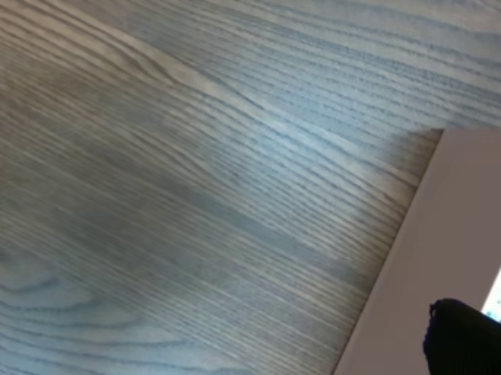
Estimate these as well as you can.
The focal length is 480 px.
Tell me the sideways offset of the box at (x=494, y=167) relative to the end effector.
Seen from the wrist camera, the box is offset from the fingertips by 15.4 cm right.
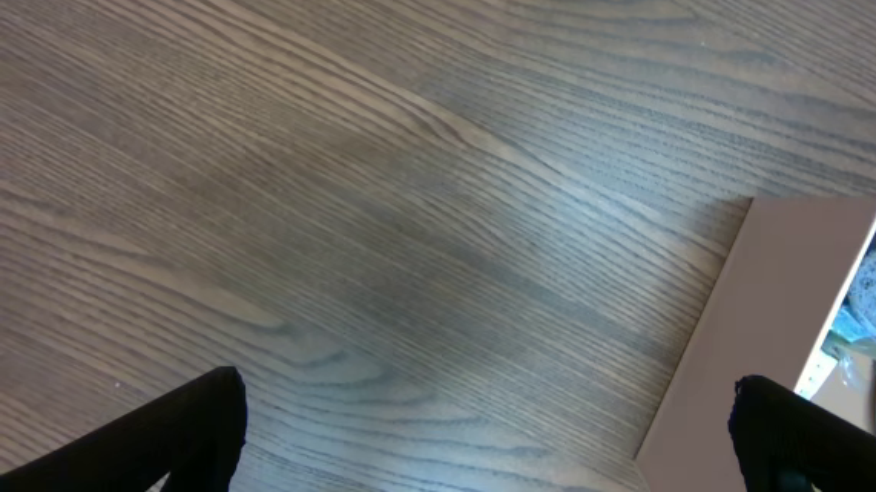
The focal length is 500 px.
Tell me the sideways offset of the box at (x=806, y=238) relative to the end effector.
Seen from the wrist camera, the box is offset from the fingertips by 15.5 cm right.
